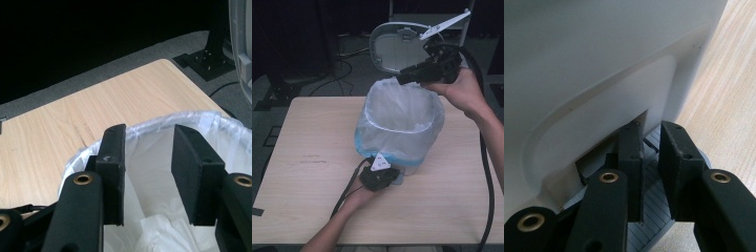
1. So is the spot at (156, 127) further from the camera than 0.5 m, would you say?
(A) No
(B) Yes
(A)
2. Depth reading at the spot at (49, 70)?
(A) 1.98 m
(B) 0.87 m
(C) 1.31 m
(C)
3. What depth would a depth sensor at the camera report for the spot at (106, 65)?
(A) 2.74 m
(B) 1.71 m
(B)
